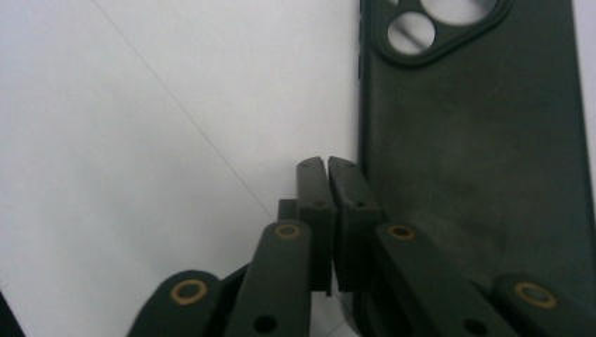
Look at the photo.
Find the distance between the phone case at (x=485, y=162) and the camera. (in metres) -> 0.091 m from the camera.
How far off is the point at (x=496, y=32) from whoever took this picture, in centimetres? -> Roughly 11.4 cm from the viewpoint.
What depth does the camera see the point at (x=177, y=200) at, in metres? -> Its depth is about 0.127 m.
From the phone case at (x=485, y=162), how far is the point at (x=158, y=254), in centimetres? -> About 12.4 cm, straight-line.
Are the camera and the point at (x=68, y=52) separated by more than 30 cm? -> No.
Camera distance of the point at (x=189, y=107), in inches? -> 5.3 in.
